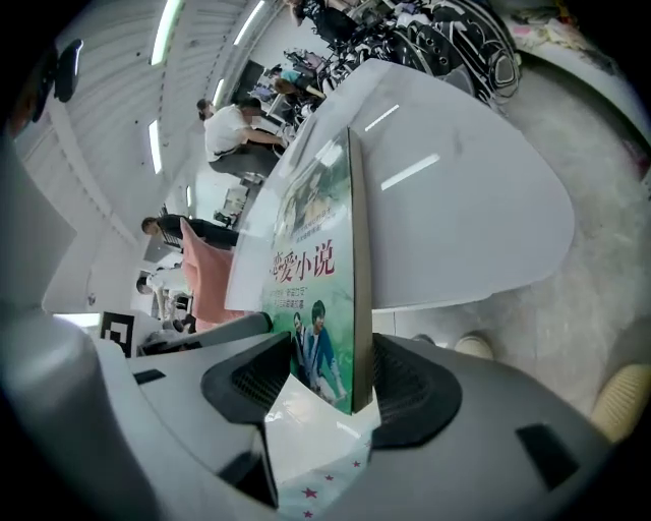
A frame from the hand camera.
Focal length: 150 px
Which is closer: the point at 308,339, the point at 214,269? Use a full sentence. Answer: Looking at the point at 308,339 and the point at 214,269, the camera sits closer to the point at 308,339.
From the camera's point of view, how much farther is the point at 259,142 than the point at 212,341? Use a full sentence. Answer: Relative to the camera, the point at 259,142 is deeper than the point at 212,341 by 100.8 centimeters.
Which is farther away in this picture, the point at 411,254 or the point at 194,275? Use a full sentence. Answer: Out of the point at 411,254 and the point at 194,275, the one further from the camera is the point at 194,275.
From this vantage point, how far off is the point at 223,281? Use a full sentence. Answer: The point at 223,281 lies at roughly 84.4 centimeters from the camera.
